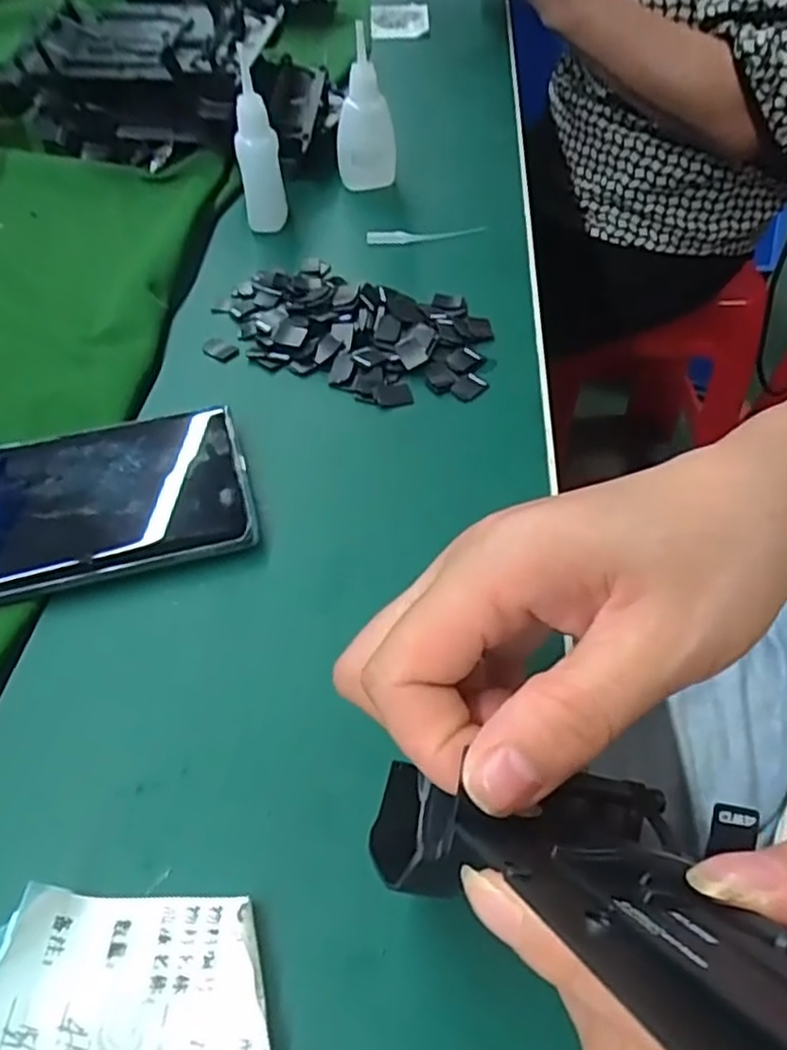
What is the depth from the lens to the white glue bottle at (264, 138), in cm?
37.6
